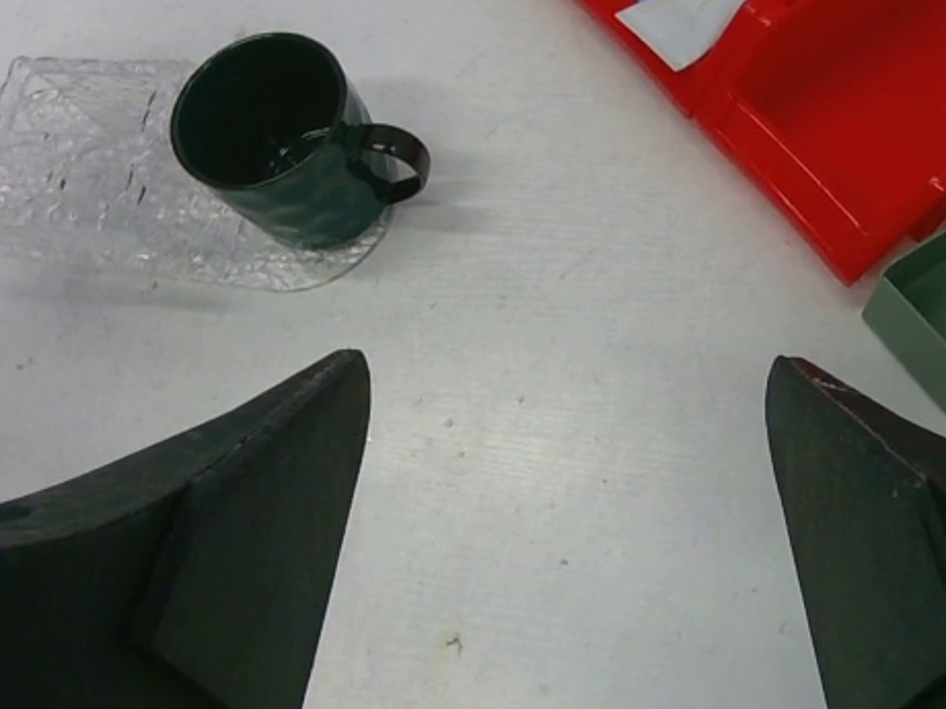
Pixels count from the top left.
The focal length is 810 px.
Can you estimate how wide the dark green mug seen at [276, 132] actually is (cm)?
7.9 cm
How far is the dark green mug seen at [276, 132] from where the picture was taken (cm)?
45.0 cm
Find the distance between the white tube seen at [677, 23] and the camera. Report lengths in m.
0.417 m
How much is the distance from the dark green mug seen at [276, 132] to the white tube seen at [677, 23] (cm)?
22.7 cm
